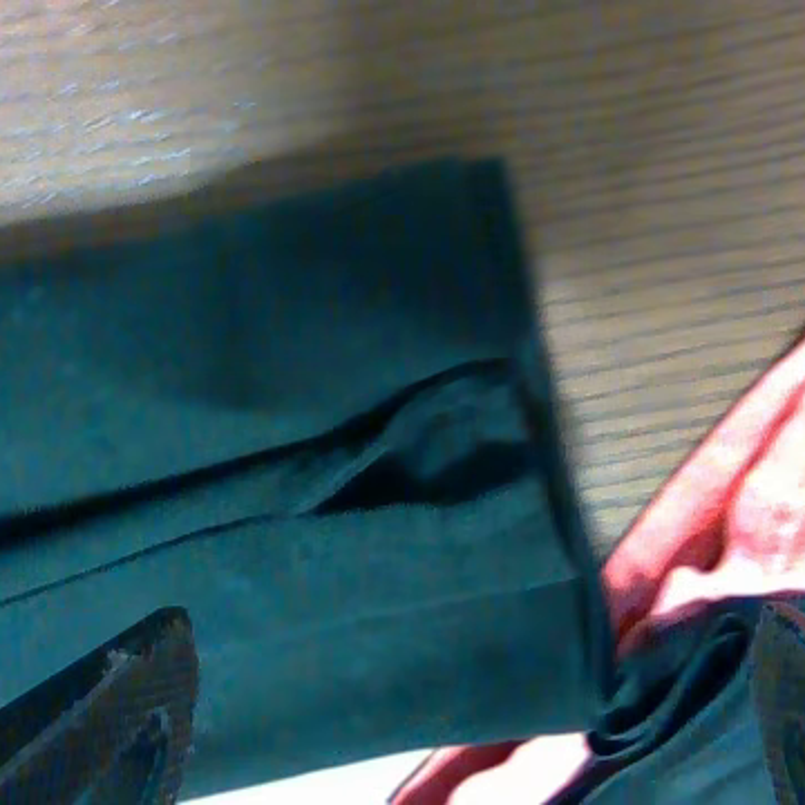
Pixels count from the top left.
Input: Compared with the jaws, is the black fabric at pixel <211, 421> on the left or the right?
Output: Left
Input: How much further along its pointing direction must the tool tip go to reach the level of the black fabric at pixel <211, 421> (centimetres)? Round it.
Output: 6 centimetres
